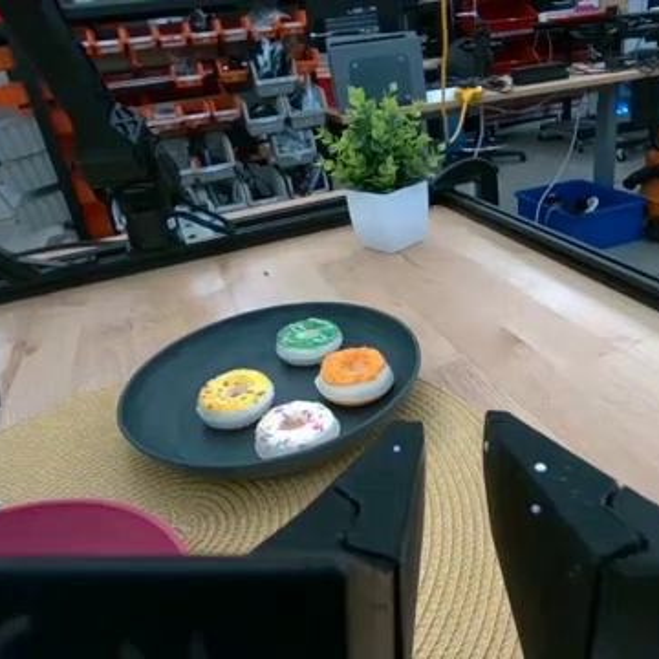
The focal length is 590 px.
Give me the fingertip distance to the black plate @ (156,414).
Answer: The straight-line distance between the gripper tips and the black plate @ (156,414) is 0.319 m.
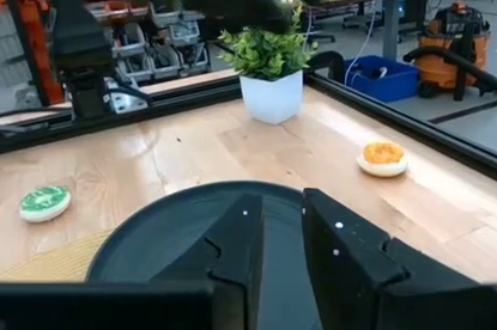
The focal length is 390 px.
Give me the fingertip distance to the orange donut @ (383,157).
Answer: The straight-line distance between the gripper tips and the orange donut @ (383,157) is 0.337 m.
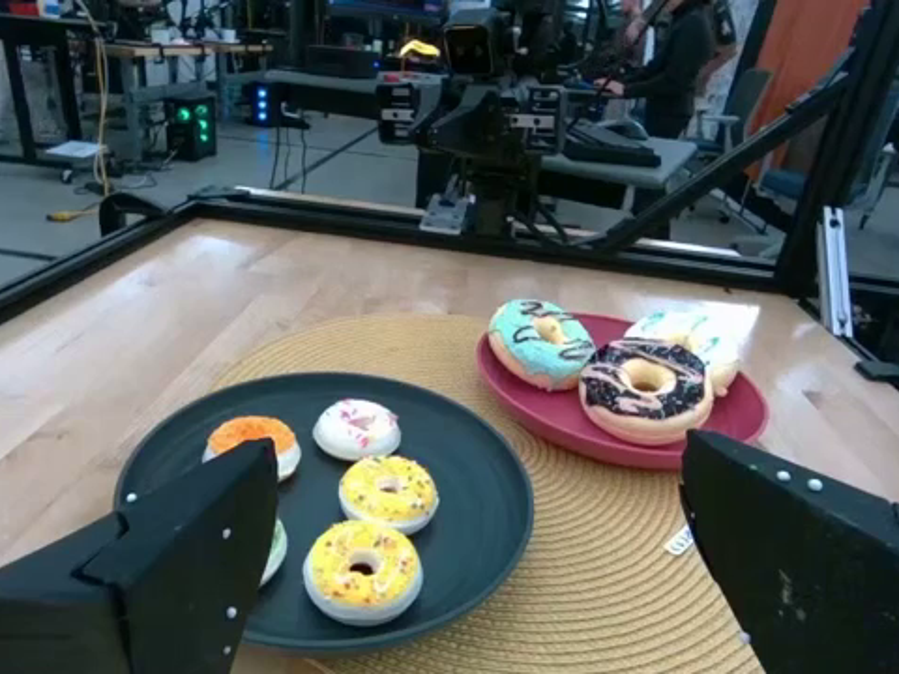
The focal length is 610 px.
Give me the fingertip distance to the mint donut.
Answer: The straight-line distance between the gripper tips and the mint donut is 0.332 m.
